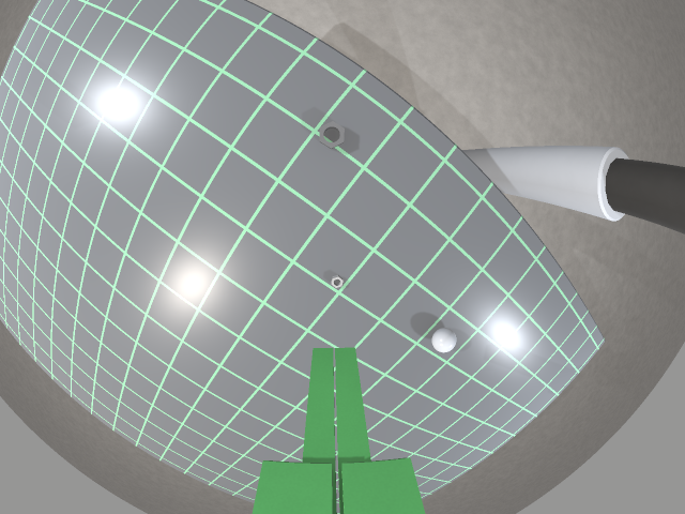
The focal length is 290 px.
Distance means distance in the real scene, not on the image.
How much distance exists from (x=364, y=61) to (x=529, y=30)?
2.703ft

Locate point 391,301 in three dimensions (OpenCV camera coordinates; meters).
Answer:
(0.046, 0.042, 0.268)

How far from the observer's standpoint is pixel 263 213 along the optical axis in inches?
9.34

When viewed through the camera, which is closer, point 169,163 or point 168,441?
point 169,163

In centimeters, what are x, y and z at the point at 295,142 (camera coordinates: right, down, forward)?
(-3.8, -9.3, 22.1)

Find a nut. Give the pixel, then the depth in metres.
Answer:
(338,284), 0.257 metres

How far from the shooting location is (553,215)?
108.0cm

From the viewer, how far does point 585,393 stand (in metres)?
1.539

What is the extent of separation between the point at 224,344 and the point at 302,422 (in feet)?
0.467

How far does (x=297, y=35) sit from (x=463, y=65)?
3.357 feet

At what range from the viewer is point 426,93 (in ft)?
3.005

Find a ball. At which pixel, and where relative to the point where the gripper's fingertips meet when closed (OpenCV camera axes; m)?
[443,339], offset (0.102, 0.027, 0.117)

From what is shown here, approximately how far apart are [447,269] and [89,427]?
294.1cm

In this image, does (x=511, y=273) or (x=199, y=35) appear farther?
(x=511, y=273)

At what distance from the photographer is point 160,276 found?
250mm

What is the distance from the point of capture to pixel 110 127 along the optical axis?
0.200 m

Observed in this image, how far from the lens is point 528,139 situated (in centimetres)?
97.3

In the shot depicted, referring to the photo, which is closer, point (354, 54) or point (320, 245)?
point (320, 245)

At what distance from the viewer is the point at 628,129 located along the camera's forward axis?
36.94 inches
